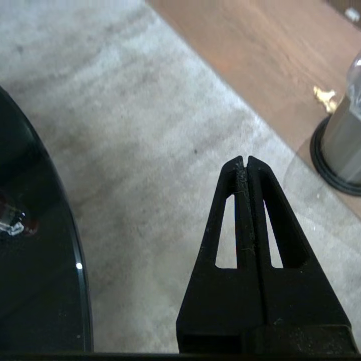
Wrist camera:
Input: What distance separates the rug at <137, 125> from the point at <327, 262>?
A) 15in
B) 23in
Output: B
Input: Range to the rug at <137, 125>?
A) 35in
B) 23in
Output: A
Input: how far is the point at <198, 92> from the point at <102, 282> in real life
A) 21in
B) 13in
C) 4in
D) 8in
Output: A
